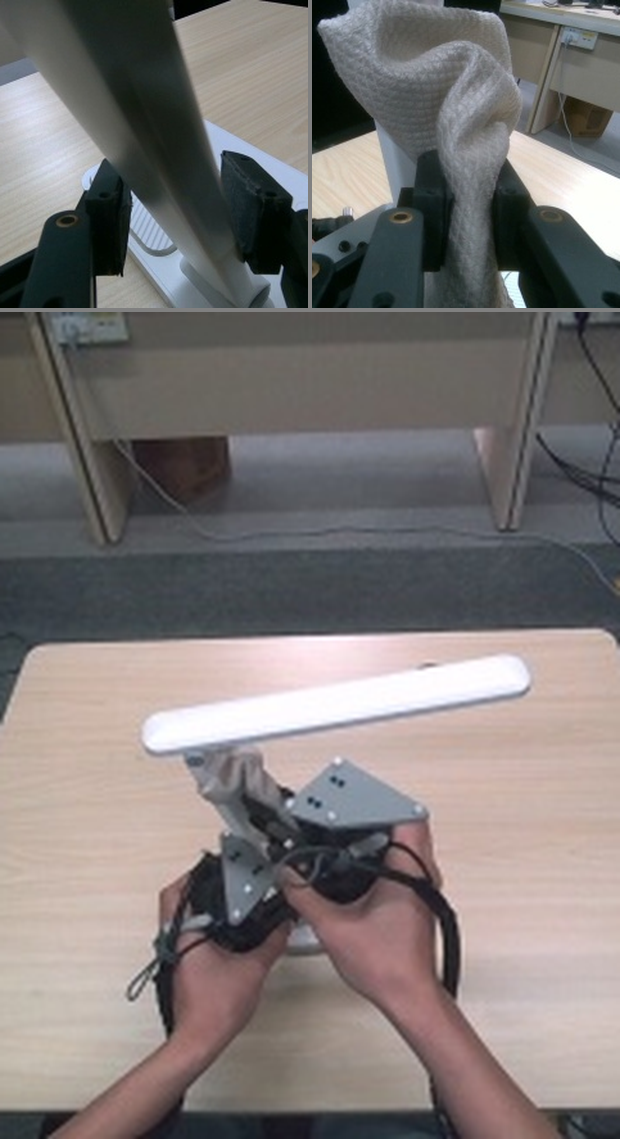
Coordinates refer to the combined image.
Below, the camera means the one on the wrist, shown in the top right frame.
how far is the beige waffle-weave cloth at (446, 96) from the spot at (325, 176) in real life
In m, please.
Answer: 0.385 meters
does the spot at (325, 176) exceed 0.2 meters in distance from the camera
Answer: yes
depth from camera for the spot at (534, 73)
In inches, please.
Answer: 68.7 inches
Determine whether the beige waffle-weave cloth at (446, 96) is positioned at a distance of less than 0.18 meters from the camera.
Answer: yes
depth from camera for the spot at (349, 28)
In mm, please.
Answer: 84 millimeters
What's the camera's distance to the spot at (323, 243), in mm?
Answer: 102 millimeters
